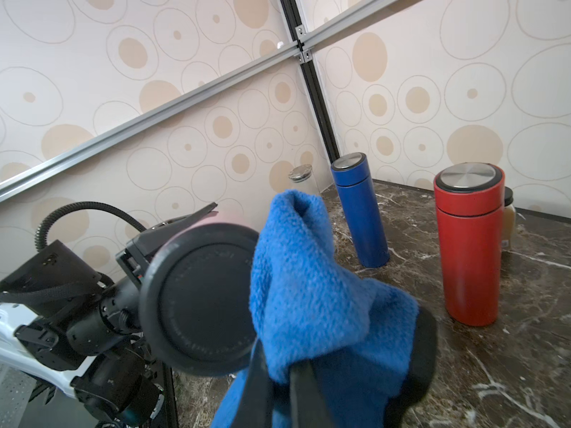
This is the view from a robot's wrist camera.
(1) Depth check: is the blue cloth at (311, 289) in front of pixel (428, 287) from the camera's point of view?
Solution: Yep.
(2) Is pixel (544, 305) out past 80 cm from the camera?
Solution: Nope.
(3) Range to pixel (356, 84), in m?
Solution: 0.678 m.
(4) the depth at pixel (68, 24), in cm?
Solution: Close to 48.7 cm.
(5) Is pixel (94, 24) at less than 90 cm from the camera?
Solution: Yep.
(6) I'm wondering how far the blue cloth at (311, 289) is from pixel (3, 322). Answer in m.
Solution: Around 0.408 m.
